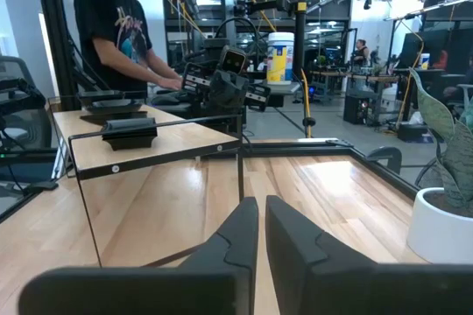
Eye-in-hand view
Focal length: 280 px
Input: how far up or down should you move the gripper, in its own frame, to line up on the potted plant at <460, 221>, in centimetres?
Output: The gripper should go 12.9 centimetres down.
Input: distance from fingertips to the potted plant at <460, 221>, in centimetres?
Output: Close to 34.2 centimetres.
